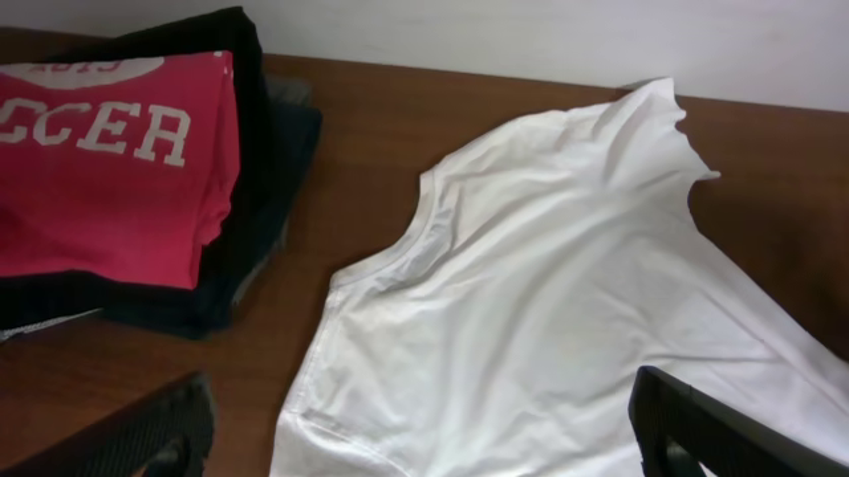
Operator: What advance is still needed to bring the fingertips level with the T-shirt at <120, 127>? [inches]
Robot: about 11.7 in
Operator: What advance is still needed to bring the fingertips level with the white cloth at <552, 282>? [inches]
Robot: about 12.3 in
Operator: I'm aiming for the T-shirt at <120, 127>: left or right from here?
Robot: left
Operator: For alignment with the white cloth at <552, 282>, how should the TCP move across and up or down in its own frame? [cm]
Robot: right by 13.0 cm, down by 16.5 cm
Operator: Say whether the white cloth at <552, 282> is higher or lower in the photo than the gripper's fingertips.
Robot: higher
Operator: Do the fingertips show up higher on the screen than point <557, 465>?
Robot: yes
